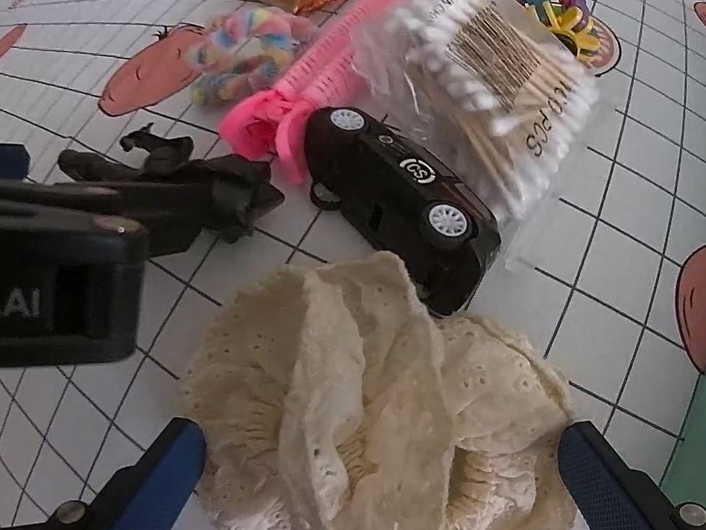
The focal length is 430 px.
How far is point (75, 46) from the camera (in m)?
0.204
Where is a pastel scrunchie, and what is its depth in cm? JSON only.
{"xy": [239, 51], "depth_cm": 13.3}
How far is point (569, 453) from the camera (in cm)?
9.5
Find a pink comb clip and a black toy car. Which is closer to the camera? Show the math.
Pink comb clip: pixel (302, 93), depth ≈ 13.3 cm
Black toy car: pixel (406, 197), depth ≈ 10.9 cm
Depths: 10.9 < 13.3
Closer to the camera: black toy car
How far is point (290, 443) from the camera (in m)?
0.081
